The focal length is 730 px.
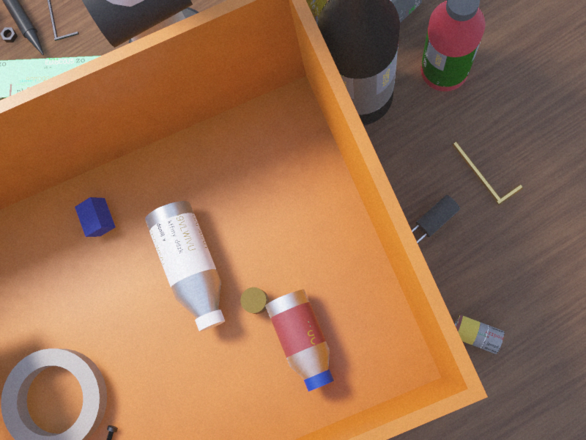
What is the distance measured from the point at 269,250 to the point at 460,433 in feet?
0.94

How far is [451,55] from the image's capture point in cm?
74.2

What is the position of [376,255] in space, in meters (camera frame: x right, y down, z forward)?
(0.094, 0.040, 0.818)

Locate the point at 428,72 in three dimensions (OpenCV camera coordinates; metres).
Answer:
(0.152, -0.165, 0.815)

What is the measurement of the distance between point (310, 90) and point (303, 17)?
21.8cm

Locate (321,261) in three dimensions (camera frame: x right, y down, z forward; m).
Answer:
(0.033, 0.047, 0.823)

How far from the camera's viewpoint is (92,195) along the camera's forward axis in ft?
2.84

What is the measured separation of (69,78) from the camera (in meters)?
0.66

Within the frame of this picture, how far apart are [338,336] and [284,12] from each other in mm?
350

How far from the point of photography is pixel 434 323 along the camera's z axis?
2.021 feet

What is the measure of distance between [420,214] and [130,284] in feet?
1.12

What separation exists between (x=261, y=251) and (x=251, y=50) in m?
0.23

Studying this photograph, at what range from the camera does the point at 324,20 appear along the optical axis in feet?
2.16

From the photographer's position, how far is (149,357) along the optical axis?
82.5 cm

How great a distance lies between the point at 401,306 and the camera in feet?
2.64

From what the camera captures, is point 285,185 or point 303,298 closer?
point 303,298

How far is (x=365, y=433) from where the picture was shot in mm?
578

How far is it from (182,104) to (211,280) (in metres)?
0.20

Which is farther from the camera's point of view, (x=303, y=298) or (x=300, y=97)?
(x=300, y=97)

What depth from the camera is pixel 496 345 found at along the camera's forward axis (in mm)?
767
